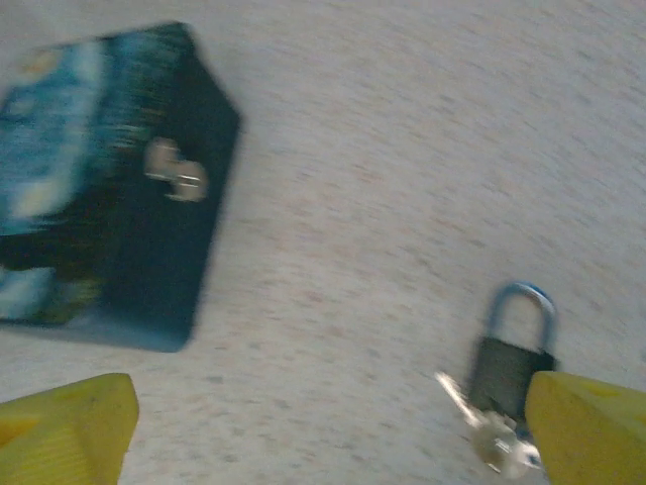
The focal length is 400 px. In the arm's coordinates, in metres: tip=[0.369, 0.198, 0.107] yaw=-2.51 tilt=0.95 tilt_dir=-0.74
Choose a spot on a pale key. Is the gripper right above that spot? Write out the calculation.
Pale key: at (495, 443)
Where the gripper would land: (386, 416)
Error right in the image ≈ 0.043 m
Error up in the image ≈ -0.012 m
Image right, in the arm's axes = (cos(yaw), sin(yaw)) = (cos(-2.51), sin(-2.51)) = (-0.807, -0.590)
Image up, in the arm's axes = (-sin(yaw), cos(yaw)) = (0.590, -0.807)
Move = error right × image right + error up × image up = 0.043 × (-0.807, -0.590) + (-0.012) × (0.590, -0.807) = (-0.042, -0.016) m
New position = tip + move = (0.369, 0.198) + (-0.042, -0.016) = (0.327, 0.182) m
Distance to move = √((-0.042)² + (-0.016)²) = 0.045 m
Lined up (within 0.02 m)? 0.045 ≥ 0.02, so no
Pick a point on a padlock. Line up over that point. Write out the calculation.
Padlock: at (507, 366)
Where the gripper would land: (386, 416)
Error right in the image ≈ 0.052 m
Error up in the image ≈ 0.017 m
Image right, in the arm's axes = (cos(yaw), sin(yaw)) = (cos(-2.51), sin(-2.51)) = (-0.807, -0.590)
Image up, in the arm's axes = (-sin(yaw), cos(yaw)) = (0.590, -0.807)
Move = error right × image right + error up × image up = 0.052 × (-0.807, -0.590) + 0.017 × (0.590, -0.807) = (-0.032, -0.044) m
New position = tip + move = (0.369, 0.198) + (-0.032, -0.044) = (0.337, 0.154) m
Distance to move = √((-0.032)² + (-0.044)²) = 0.054 m
Lined up already (within 0.02 m)? 0.054 ≥ 0.02, so no
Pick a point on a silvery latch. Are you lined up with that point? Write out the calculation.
Silvery latch: at (173, 172)
Where the gripper would land: (386, 416)
Error right in the image ≈ -0.093 m
Error up in the image ≈ 0.114 m
Image right, in the arm's axes = (cos(yaw), sin(yaw)) = (cos(-2.51), sin(-2.51)) = (-0.807, -0.590)
Image up, in the arm's axes = (-sin(yaw), cos(yaw)) = (0.590, -0.807)
Move = error right × image right + error up × image up = -0.093 × (-0.807, -0.590) + 0.114 × (0.590, -0.807) = (0.142, -0.037) m
New position = tip + move = (0.369, 0.198) + (0.142, -0.037) = (0.511, 0.161) m
Distance to move = √(0.142² + (-0.037)²) = 0.147 m
Lined up (within 0.02 m)? 0.147 ≥ 0.02, so no
